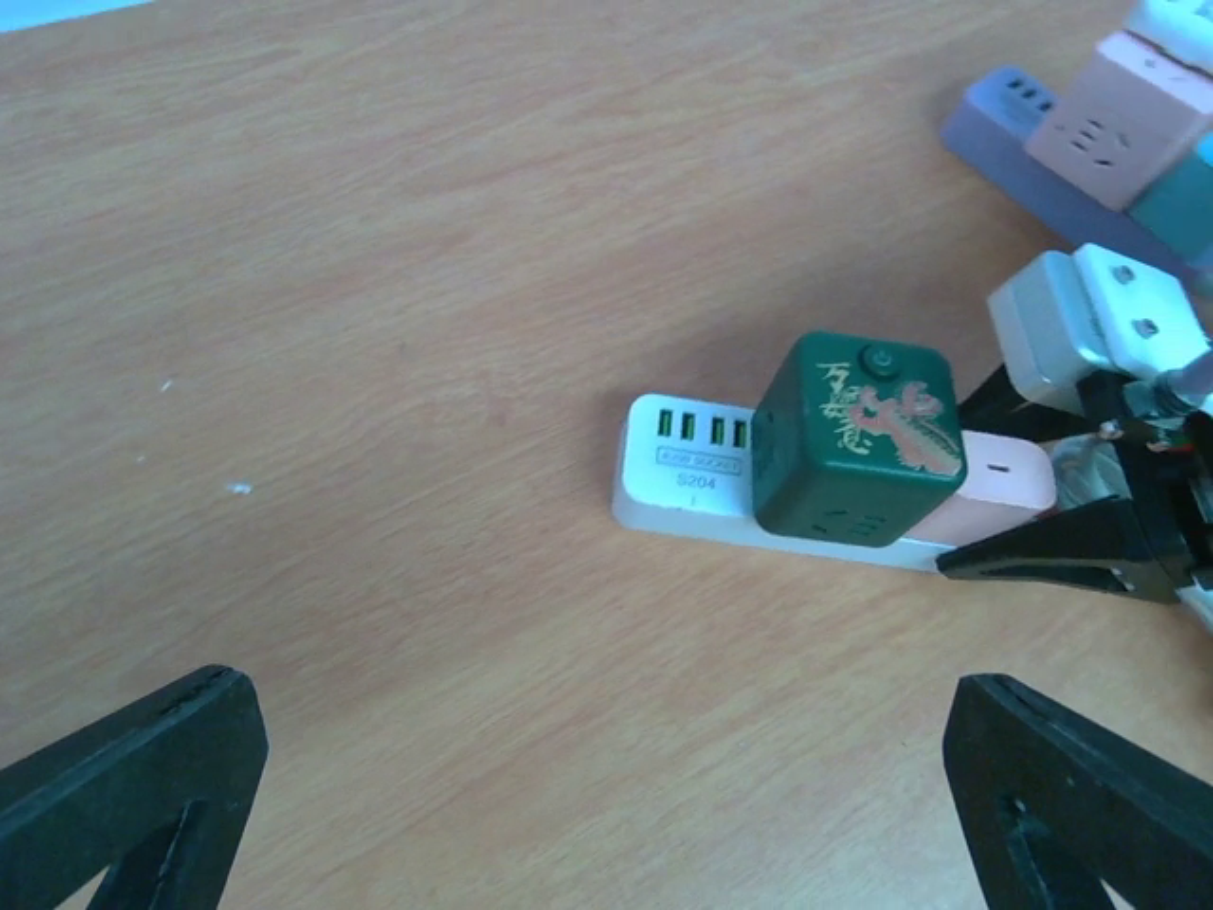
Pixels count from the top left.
The span of the green box at pixel (857, 421) from edge to edge is 76mm.
The green box at pixel (857, 421) lies at roughly 239mm from the camera.
In this photo, of the round button and the socket at pixel (1130, 114), the more distant one is the socket.
